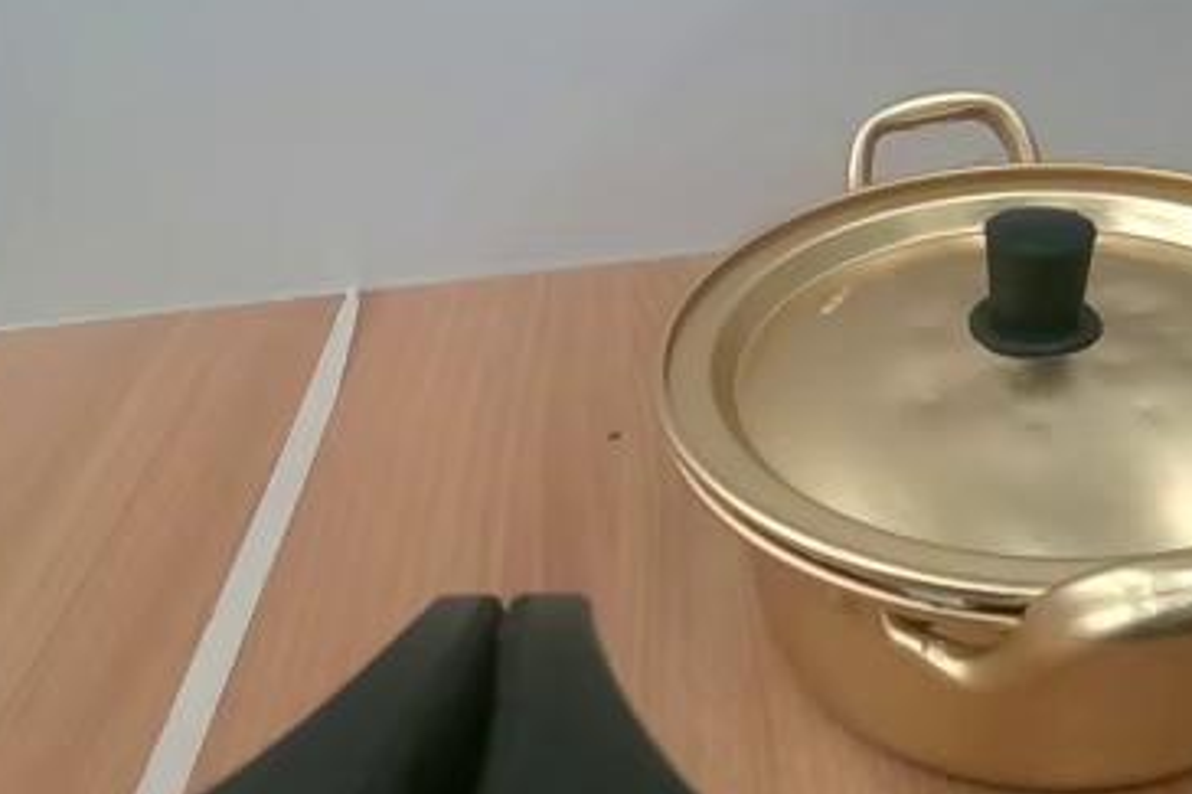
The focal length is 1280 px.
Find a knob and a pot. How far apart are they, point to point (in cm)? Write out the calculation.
Knob: at (1036, 315), depth ≈ 27.1 cm
Pot: at (1072, 446), depth ≈ 24.9 cm
Offset across the image ≈ 2.7 cm
Depth offset = 27.1 − 24.9 = 2.2 cm
Straight-line distance = √(offset across the image² + depth offset²) = √(2.7² + 2.2²) = 3.5 cm
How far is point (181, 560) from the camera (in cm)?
37.7
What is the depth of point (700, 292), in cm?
32.2
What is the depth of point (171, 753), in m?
0.31
